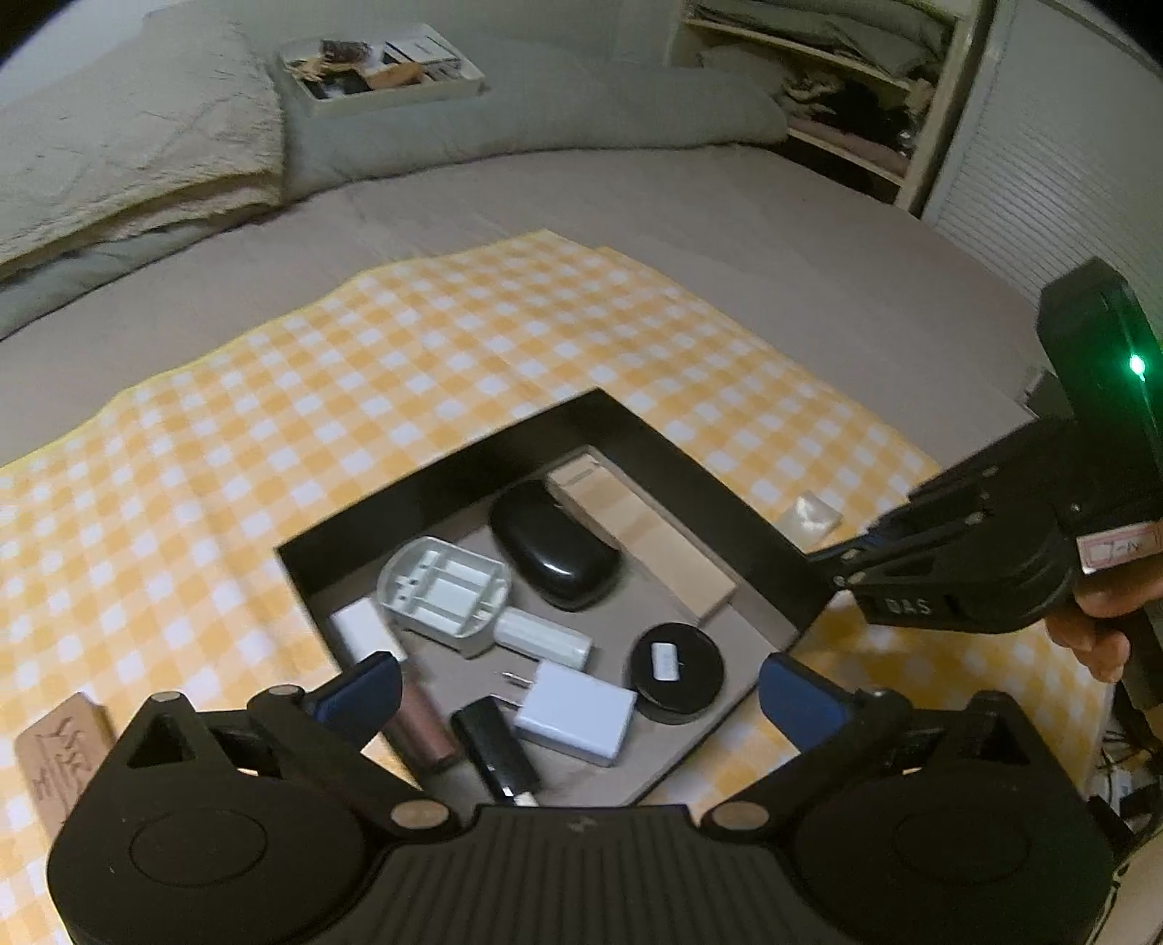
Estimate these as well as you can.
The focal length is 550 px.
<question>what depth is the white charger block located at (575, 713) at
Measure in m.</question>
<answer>0.233 m.</answer>
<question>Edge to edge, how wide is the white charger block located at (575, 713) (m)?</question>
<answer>0.048 m.</answer>
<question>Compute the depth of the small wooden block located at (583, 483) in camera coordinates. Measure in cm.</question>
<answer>32.5 cm.</answer>
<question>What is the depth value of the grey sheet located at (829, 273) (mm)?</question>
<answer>673 mm.</answer>
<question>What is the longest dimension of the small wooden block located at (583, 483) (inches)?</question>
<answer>4.9 in.</answer>
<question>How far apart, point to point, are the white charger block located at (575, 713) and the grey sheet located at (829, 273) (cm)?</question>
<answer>73.5 cm.</answer>
